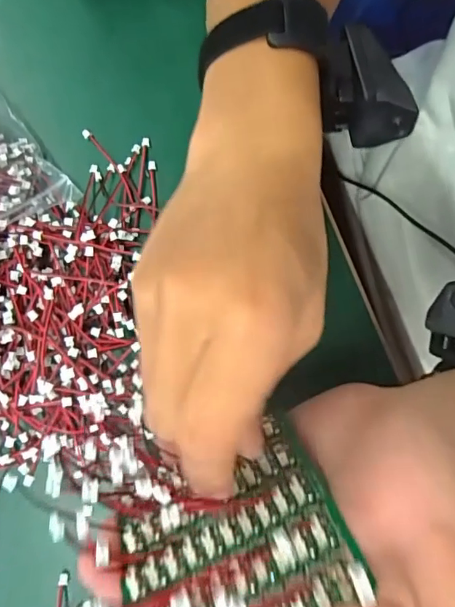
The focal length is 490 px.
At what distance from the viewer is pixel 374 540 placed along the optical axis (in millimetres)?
177

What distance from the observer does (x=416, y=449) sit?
19.9cm

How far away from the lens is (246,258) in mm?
156

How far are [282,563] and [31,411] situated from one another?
14.4 cm

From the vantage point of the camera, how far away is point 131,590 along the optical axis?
20.1 cm

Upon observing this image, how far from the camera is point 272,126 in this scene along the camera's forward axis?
0.615 ft

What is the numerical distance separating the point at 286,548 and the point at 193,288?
0.10 metres

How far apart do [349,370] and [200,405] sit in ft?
0.52

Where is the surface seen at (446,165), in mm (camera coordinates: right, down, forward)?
(174, -117, 387)

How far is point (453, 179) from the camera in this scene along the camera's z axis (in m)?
0.38

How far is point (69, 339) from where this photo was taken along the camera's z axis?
25.6cm

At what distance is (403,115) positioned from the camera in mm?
219

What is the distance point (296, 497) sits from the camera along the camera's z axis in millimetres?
201

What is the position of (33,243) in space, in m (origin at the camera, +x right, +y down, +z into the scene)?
(-0.105, -0.035, 0.254)

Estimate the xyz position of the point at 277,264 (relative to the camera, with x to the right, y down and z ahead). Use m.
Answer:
(0.015, -0.015, 0.158)
